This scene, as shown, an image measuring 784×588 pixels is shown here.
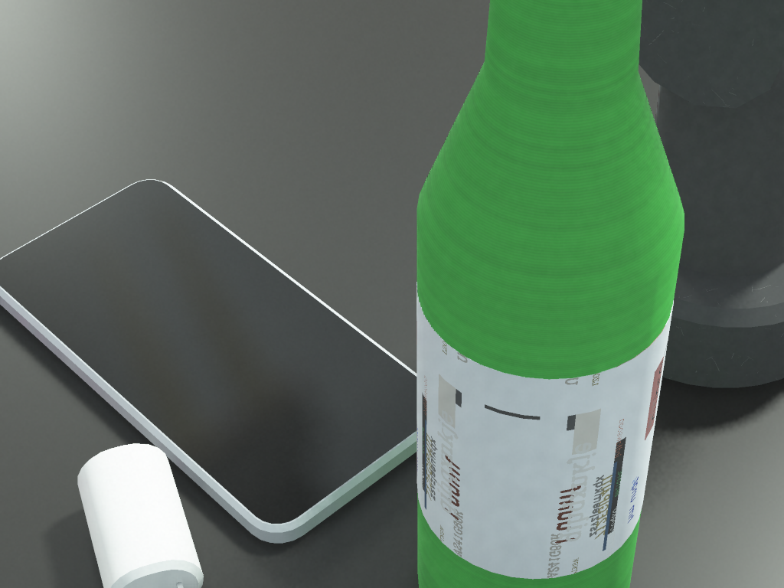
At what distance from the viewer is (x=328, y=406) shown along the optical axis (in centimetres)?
49.8

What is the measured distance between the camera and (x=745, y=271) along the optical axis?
0.50m

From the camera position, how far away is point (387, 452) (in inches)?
19.09

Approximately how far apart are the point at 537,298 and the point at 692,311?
158 mm

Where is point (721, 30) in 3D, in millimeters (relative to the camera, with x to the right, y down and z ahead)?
(86, -69, 424)

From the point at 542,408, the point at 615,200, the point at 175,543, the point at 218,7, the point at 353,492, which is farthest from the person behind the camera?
the point at 218,7

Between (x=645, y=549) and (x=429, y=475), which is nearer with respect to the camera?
(x=429, y=475)

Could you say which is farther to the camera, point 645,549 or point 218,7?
point 218,7

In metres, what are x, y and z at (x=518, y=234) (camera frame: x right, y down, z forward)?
(0.026, -0.012, 0.340)

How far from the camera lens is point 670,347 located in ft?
1.64

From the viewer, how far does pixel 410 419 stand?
494mm

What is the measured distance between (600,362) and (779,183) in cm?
14.0

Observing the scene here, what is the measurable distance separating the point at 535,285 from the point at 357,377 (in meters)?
0.17

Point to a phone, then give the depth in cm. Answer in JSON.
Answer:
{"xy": [216, 357], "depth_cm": 51.3}

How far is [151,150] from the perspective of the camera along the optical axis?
0.60 meters

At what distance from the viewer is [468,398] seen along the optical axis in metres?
0.38

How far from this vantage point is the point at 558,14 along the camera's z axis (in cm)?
31.1
